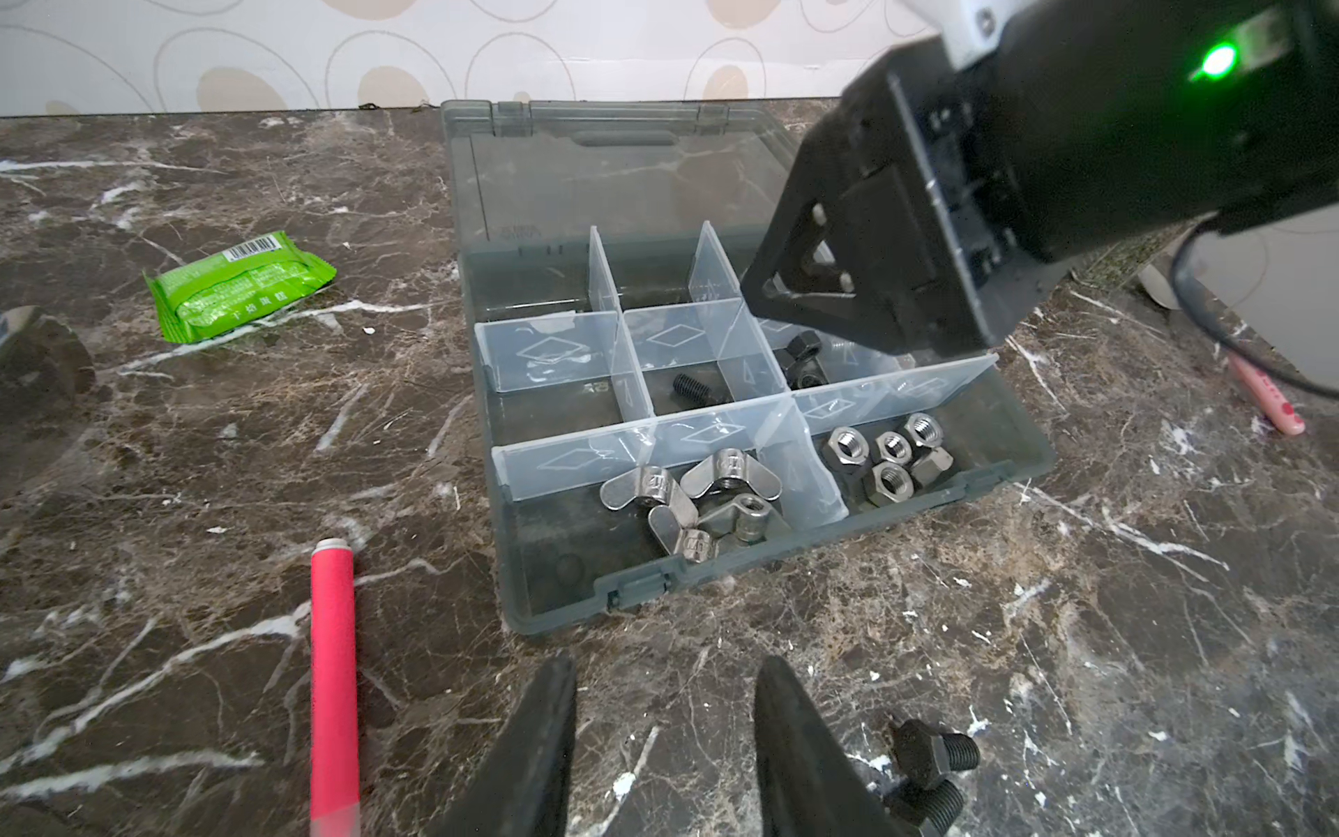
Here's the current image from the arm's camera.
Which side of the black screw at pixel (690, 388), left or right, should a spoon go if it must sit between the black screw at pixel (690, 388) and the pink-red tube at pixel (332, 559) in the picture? Left
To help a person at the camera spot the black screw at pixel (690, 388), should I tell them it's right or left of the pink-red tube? Right
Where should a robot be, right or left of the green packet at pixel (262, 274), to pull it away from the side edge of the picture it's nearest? Right
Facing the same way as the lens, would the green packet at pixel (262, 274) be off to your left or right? Left
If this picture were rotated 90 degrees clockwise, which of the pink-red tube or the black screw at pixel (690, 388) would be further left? The pink-red tube
